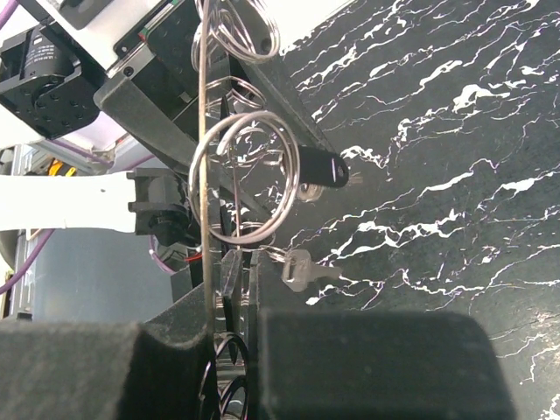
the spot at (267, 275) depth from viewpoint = 11 cm
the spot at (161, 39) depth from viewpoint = 20 cm
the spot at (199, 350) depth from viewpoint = 5 cm
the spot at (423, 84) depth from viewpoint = 49 cm
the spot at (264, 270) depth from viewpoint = 12 cm
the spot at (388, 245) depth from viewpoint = 44 cm
